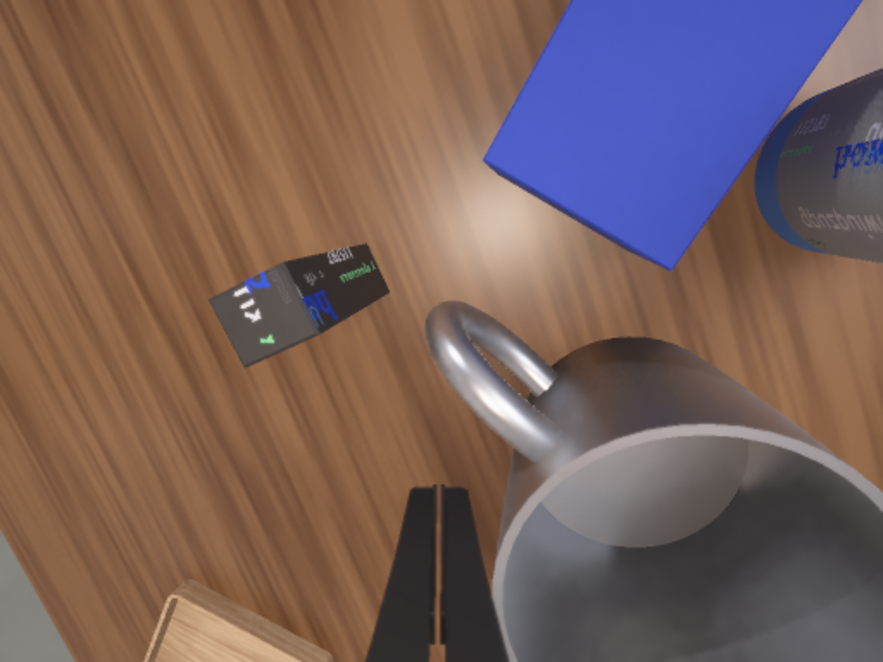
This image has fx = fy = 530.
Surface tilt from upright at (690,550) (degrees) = 3
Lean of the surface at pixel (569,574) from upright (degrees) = 3
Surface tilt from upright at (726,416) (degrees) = 1
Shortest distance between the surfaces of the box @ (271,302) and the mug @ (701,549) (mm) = 22
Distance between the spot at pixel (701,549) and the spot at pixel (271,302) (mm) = 153
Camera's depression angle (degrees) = 74
